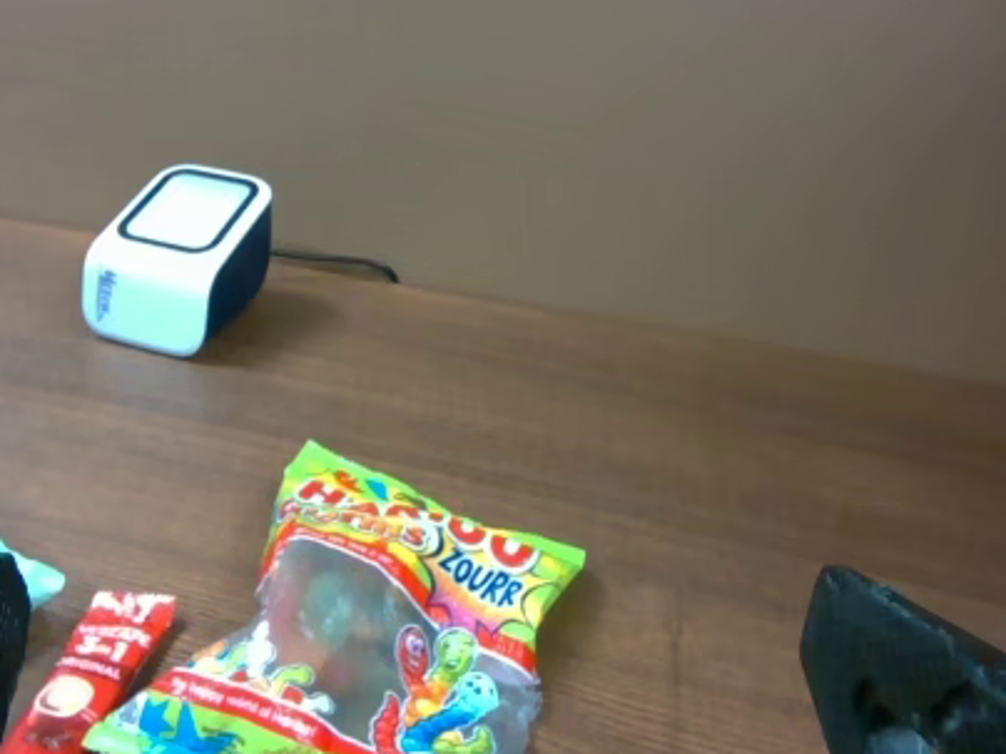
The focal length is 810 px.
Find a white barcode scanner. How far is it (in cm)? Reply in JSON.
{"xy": [178, 257], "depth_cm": 49.5}
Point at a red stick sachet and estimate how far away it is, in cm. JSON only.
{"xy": [128, 620], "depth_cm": 30.6}
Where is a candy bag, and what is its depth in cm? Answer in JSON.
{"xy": [377, 668], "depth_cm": 27.4}
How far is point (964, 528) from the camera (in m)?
0.43
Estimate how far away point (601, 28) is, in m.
0.54
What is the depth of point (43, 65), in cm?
63.5
